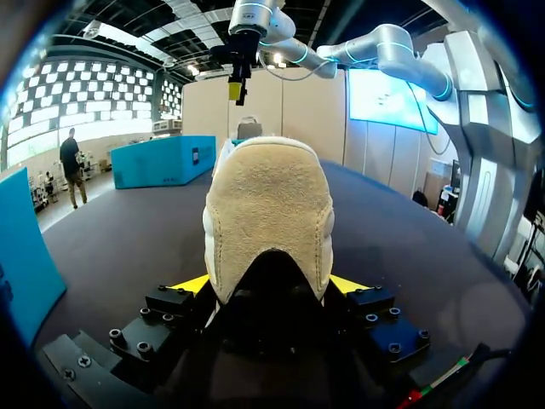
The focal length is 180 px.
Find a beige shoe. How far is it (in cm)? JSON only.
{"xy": [269, 202], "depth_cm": 8.4}
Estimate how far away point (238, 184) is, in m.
0.08
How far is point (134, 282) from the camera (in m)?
0.13
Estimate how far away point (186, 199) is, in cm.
35.6
